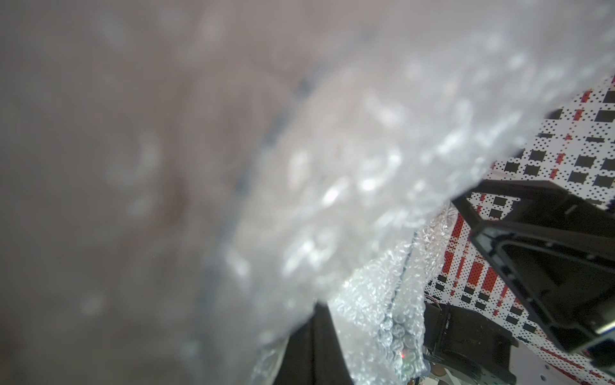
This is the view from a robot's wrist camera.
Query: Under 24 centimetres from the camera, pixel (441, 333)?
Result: No
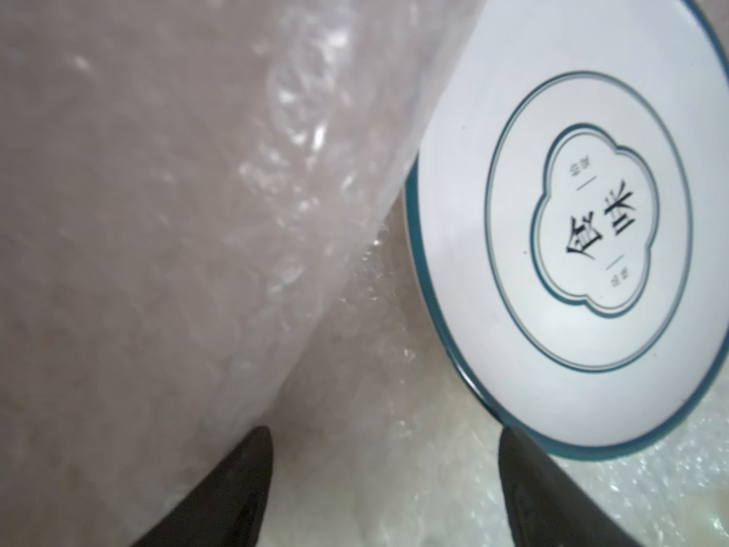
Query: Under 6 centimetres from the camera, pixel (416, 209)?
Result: No
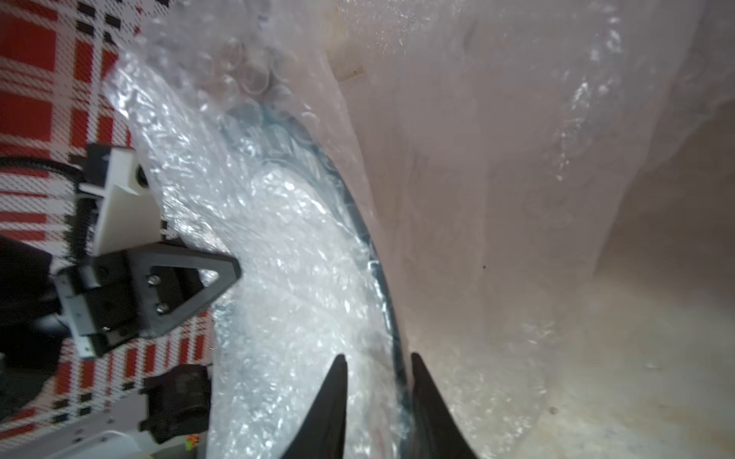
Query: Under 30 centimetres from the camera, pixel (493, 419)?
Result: Yes
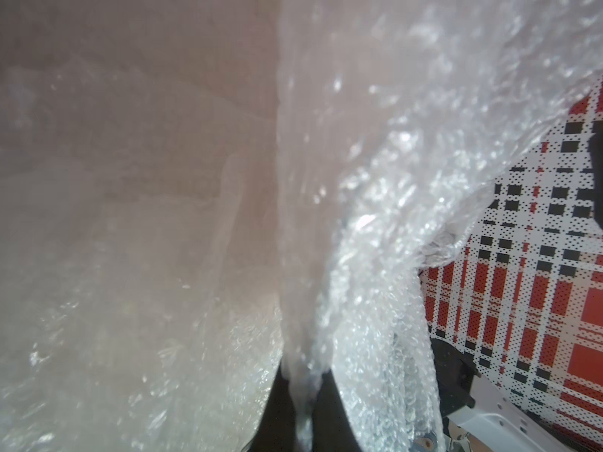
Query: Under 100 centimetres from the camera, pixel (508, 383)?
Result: Yes
